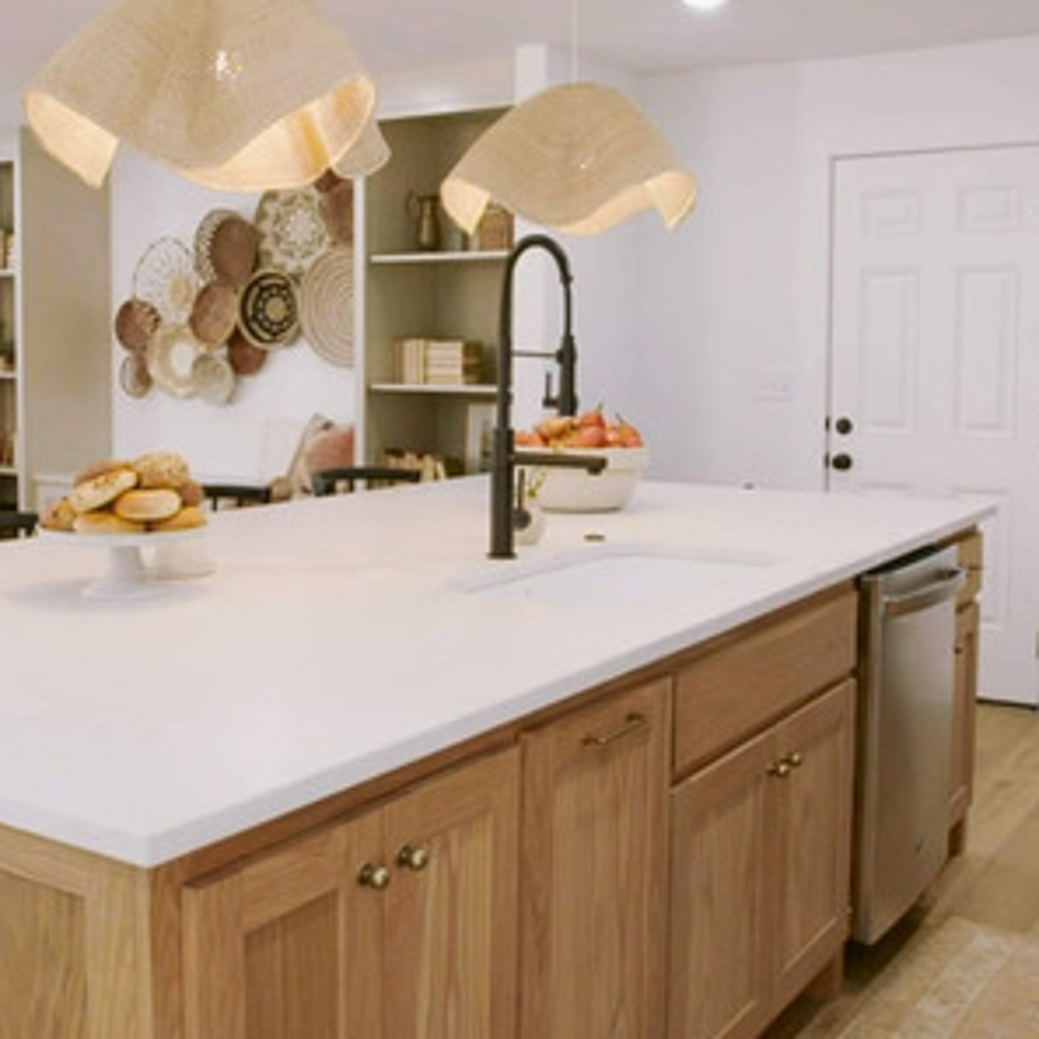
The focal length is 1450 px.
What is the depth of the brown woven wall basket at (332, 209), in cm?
612.5
